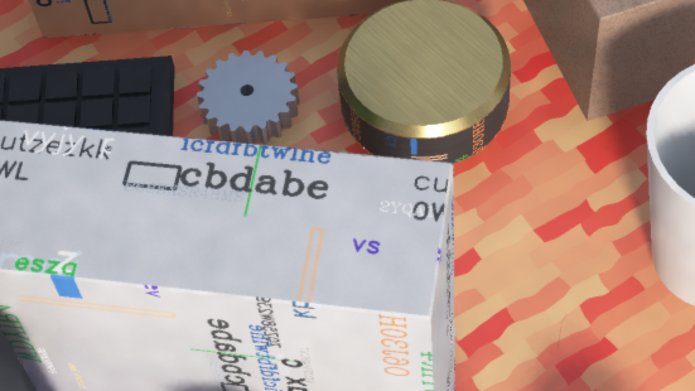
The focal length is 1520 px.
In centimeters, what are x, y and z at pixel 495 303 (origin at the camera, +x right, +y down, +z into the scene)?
(6.9, 5.0, 70.7)

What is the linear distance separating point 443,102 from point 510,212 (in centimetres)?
6.2

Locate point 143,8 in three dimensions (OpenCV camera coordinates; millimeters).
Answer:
(-107, -98, 790)

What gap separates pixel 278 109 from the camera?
757mm

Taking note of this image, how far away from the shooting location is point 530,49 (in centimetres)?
78.4

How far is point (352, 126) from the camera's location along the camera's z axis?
748mm

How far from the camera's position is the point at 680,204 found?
2.046ft

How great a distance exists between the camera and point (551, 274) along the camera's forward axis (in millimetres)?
713

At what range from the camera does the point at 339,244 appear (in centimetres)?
48.6

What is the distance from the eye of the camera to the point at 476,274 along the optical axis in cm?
71.6

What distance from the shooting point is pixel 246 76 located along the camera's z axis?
769 mm

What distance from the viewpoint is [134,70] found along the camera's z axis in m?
0.772

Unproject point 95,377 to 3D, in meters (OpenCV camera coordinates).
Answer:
(-0.092, 0.067, 0.551)
